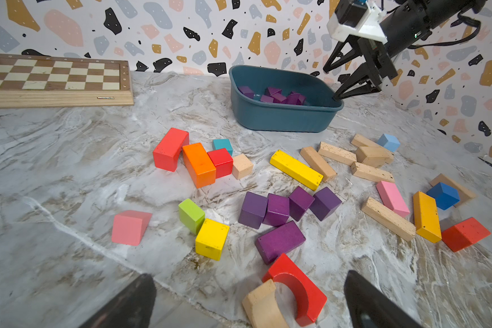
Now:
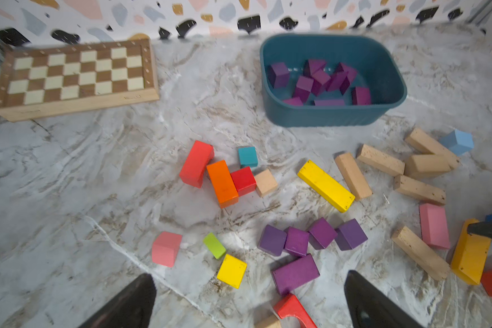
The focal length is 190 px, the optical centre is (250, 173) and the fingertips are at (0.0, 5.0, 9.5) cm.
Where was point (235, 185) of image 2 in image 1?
[212, 161]
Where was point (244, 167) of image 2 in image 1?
[221, 149]
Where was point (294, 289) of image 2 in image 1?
[283, 253]
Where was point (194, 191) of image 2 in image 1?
[167, 174]
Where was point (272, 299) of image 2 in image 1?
[259, 271]
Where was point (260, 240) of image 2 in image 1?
[241, 213]
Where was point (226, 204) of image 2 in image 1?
[203, 183]
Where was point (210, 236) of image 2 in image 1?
[187, 201]
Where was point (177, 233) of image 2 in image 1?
[146, 212]
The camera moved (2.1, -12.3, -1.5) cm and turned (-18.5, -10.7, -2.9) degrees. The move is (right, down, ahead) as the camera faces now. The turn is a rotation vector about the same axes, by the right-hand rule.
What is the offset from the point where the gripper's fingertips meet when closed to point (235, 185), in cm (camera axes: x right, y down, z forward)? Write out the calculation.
Match in image 1: (212, 161)
Lens distortion: small
With the camera's turn undone = (212, 161) rotated by (18.5, 10.7, 2.9) degrees = (249, 95)
Shift in y = 95 − 185 = -90 px
Pixels from centre = 95 − 173 = -78 px
Depth = (focal length × move down − pixels from centre × move ahead) / shift = (190 × (-12.3) − (-78) × (-1.5)) / (-90) = (-2337 − 117) / (-90) = -2454 / (-90) = 27.3 cm
Right of the camera = (x − centre x) × depth / focal length = (235 − 250) × 27.3 / 190 = -2.2 cm
Down from the camera = (y − centre y) × depth / focal length = (185 − 173) × 27.3 / 190 = 1.7 cm
Offset = (right, down, depth) − fingertips = (-2.2, 1.7, 27.3) − (0.0, 5.0, 9.5) = (-2.2, -3.3, 17.8) cm
Is that point where the fingertips would close? no
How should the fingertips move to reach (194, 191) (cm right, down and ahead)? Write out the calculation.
Match in image 1: (167, 174)
Lens distortion: small
With the camera's turn undone = (167, 174) rotated by (18.5, 10.7, 2.9) degrees = (205, 109)
Shift in y = 109 − 191 = -82 px
Pixels from centre = 109 − 173 = -64 px
Depth = (focal length × move down − pixels from centre × move ahead) / shift = (190 × (-12.3) − (-64) × (-1.5)) / (-82) = (-2337 − 96) / (-82) = -2433 / (-82) = 29.7 cm
Right of the camera ≈ -8.7 cm
Down from the camera ≈ 2.6 cm
Offset = (right, down, depth) − fingertips = (-8.7, 2.6, 29.7) − (0.0, 5.0, 9.5) = (-8.7, -2.4, 20.2) cm
Is that point where the fingertips would close? no
